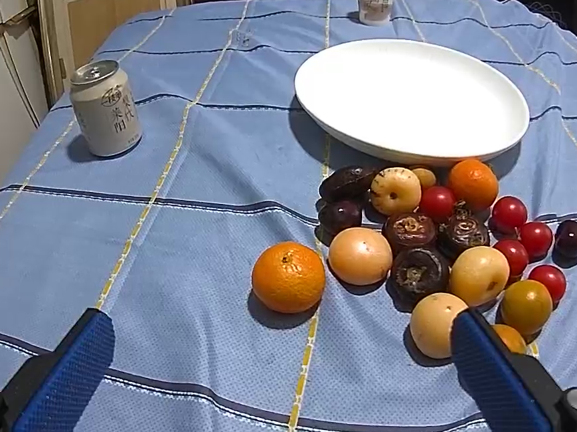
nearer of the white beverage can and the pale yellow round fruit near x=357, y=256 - the pale yellow round fruit
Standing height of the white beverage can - 84 mm
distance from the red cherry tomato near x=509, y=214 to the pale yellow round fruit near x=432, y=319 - 128 mm
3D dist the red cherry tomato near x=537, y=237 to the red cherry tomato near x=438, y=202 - 85 mm
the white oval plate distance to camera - 442 mm
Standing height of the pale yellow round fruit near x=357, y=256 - 25 mm
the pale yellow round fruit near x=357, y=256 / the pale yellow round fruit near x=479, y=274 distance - 83 mm
